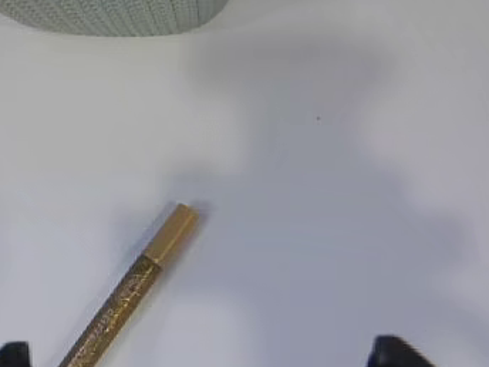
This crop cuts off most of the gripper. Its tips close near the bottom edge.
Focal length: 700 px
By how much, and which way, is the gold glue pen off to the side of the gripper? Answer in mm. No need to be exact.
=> Left: 5 millimetres
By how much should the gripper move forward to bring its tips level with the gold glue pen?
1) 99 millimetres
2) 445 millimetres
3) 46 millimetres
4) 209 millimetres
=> 4
